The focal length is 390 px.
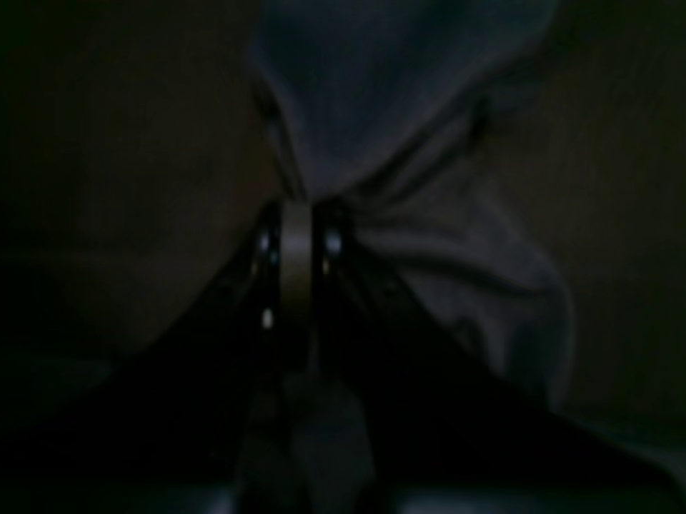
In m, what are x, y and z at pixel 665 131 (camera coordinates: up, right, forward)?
(0.045, 0.115, 0.150)

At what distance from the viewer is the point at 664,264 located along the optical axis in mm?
159

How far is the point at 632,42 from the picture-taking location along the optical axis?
14.5 cm

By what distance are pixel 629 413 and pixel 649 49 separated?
13.5 cm

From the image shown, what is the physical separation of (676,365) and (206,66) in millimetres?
215

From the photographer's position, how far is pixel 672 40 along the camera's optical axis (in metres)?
0.144

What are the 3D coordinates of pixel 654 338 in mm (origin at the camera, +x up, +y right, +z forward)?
(-32, 120, 162)

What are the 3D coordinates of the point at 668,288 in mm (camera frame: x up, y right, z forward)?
(-12, 124, 160)

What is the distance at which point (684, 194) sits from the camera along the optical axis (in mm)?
154

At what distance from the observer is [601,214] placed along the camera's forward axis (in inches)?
5.98

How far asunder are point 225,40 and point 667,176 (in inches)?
6.64

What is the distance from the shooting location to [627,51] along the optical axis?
0.476ft

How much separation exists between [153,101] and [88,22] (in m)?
0.038

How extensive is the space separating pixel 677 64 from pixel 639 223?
5.6 centimetres

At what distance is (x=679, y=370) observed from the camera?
0.540ft

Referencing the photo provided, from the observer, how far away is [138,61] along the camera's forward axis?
0.142 meters

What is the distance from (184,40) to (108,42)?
30mm

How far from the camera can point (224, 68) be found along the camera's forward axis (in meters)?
0.142
